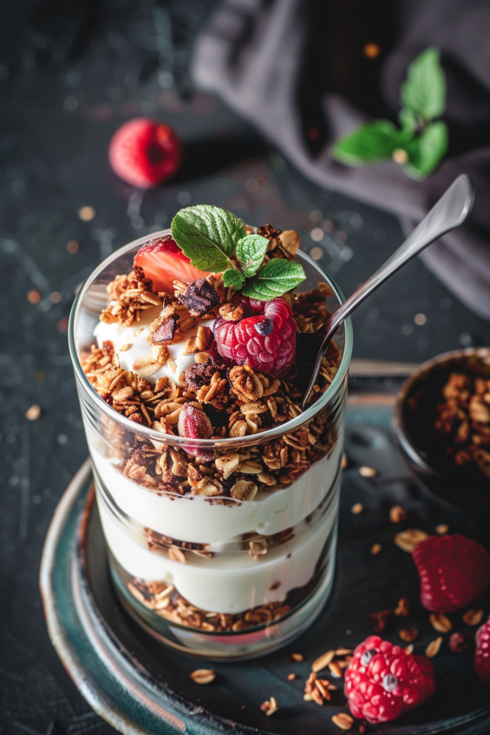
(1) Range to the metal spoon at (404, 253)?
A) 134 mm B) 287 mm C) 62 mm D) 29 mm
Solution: B) 287 mm
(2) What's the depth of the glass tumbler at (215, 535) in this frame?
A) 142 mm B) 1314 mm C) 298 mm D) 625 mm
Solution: C) 298 mm
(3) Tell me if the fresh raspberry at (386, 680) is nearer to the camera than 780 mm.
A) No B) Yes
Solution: B) Yes
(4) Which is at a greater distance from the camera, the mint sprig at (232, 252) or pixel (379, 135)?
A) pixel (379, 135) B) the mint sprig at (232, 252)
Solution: A) pixel (379, 135)
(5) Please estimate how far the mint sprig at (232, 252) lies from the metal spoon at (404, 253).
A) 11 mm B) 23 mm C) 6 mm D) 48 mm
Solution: D) 48 mm
